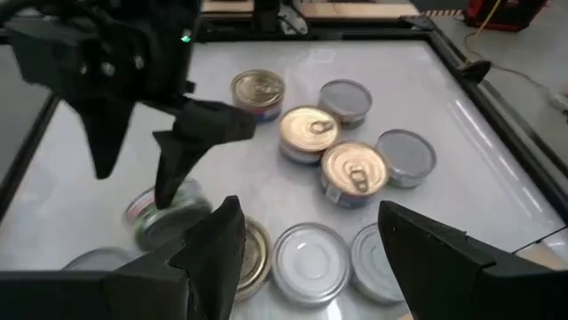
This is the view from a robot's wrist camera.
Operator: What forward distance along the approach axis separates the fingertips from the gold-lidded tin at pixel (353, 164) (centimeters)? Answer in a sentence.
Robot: The gold-lidded tin at pixel (353, 164) lies ahead of the gripper tips, along the gripper axis, by 25.1 centimeters.
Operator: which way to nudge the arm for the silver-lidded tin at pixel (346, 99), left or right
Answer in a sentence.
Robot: Compared with the jaws, the silver-lidded tin at pixel (346, 99) is off to the right.
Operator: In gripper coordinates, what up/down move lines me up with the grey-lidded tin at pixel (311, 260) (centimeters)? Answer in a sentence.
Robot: For the arm to point straight at the grey-lidded tin at pixel (311, 260), its up/down shift in the gripper frame is 14.9 centimeters down.
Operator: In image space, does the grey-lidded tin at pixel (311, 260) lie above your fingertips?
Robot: No.
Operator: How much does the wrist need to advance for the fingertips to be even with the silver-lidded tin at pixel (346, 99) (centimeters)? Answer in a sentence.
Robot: Ignoring sideways offset, the silver-lidded tin at pixel (346, 99) is ahead of the fingertips along the gripper's axis by 37.3 centimeters.
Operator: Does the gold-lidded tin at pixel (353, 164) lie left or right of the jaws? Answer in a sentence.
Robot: The gold-lidded tin at pixel (353, 164) lies to the gripper's right.
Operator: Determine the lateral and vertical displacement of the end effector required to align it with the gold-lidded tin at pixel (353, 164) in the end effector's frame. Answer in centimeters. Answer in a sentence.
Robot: In the gripper's frame, pointing the fingers straight at the gold-lidded tin at pixel (353, 164) calls for a shift of 7.4 centimeters right and 7.9 centimeters down.
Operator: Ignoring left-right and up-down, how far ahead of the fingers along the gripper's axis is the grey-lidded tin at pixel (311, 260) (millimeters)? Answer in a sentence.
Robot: The approach depth from the fingertips to the grey-lidded tin at pixel (311, 260) is about 152 millimeters.
